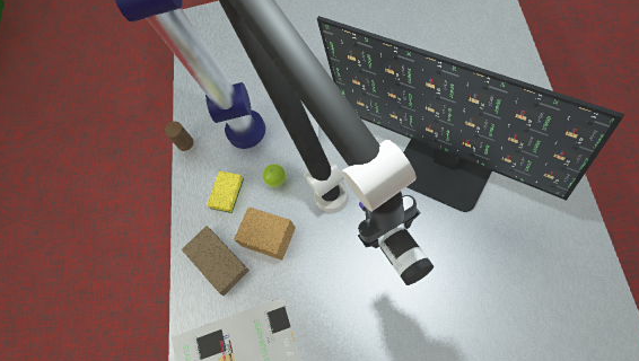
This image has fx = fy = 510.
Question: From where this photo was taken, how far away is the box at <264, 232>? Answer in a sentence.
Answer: I'd estimate 126 cm.

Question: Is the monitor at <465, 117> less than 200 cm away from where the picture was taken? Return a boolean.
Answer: True

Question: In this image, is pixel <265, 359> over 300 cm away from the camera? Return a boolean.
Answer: False

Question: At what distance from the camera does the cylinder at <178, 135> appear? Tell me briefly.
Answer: Close to 141 cm.

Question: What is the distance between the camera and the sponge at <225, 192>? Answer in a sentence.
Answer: I'd estimate 137 cm.

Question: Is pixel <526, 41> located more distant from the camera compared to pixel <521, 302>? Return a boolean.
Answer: True

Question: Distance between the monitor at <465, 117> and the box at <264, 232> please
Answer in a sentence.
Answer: I get 55 cm.

